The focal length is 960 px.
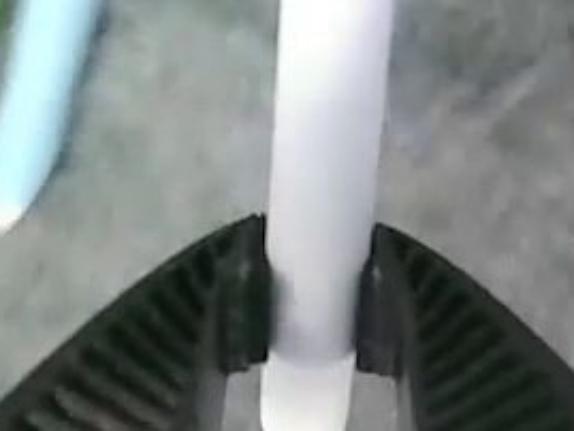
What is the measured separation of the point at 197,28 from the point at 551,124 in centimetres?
6.3

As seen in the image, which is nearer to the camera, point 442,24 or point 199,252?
point 199,252

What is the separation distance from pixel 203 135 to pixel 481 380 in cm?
8.2

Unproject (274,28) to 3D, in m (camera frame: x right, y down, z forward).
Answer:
(-0.002, -0.031, 0.159)

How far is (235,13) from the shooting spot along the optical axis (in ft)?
0.522

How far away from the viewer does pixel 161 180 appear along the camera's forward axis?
0.175 metres

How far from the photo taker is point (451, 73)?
0.160 meters

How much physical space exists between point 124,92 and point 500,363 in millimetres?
89

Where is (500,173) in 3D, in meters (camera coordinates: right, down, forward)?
(0.038, -0.007, 0.168)

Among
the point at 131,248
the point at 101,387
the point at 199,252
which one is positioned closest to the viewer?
the point at 101,387

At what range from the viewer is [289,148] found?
0.120 meters

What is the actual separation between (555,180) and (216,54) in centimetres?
6.3

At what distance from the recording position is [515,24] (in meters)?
0.155

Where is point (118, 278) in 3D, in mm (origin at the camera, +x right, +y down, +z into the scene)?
(-31, 11, 186)

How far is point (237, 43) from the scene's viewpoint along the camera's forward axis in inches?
6.35

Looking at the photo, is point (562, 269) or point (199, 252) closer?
point (199, 252)

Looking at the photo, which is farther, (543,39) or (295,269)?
(543,39)

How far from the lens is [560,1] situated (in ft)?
0.499

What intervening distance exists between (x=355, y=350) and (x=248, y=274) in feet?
0.072

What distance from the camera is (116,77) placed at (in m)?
0.166

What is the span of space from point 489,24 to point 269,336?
0.064m

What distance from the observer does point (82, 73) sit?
0.164 m

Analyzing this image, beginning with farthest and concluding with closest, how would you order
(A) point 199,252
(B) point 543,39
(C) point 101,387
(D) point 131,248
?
(D) point 131,248 > (B) point 543,39 > (A) point 199,252 > (C) point 101,387
